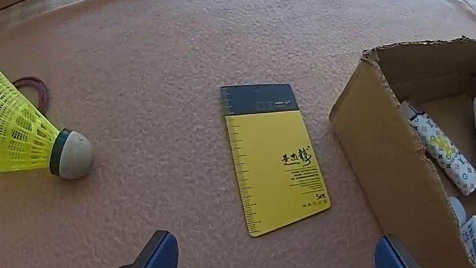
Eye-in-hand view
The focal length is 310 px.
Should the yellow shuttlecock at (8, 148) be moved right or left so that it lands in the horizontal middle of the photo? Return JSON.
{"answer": "right"}
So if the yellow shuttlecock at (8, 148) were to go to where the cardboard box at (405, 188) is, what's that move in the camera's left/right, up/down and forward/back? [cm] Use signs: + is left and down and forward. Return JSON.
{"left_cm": -20.3, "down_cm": 1.9, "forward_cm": 2.7}
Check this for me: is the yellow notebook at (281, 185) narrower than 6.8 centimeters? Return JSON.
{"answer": true}
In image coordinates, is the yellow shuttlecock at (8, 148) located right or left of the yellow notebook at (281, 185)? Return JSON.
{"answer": "left"}
